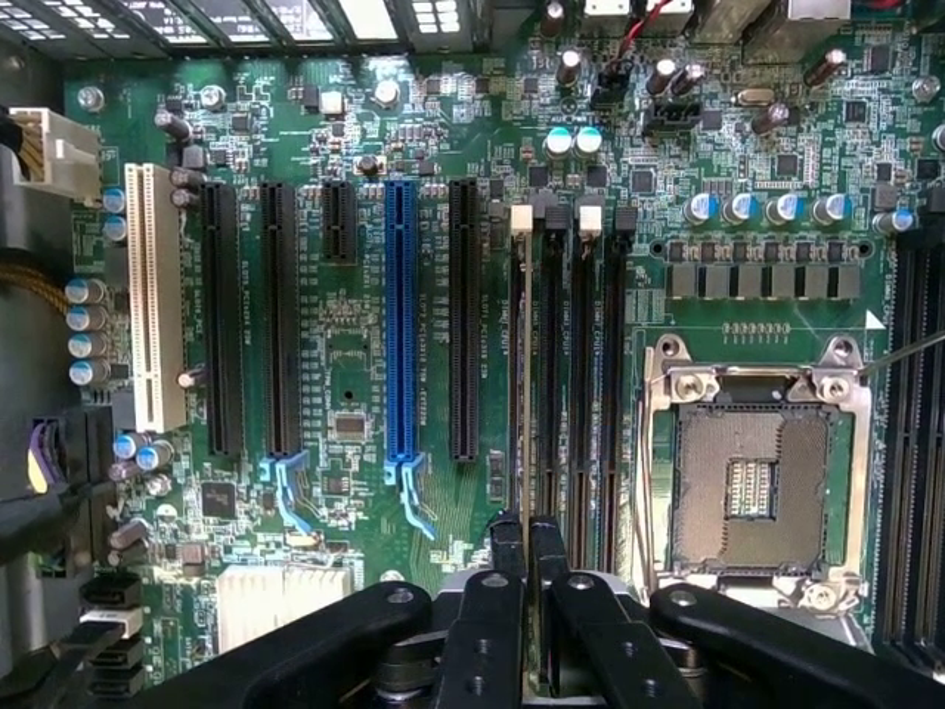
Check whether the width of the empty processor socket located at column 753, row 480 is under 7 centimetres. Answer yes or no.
Yes.

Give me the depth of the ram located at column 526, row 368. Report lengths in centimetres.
Approximately 19.0 centimetres.

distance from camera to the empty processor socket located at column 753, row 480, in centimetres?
Approximately 19.2 centimetres.

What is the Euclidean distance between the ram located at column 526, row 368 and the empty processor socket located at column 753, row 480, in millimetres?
Approximately 85 millimetres.

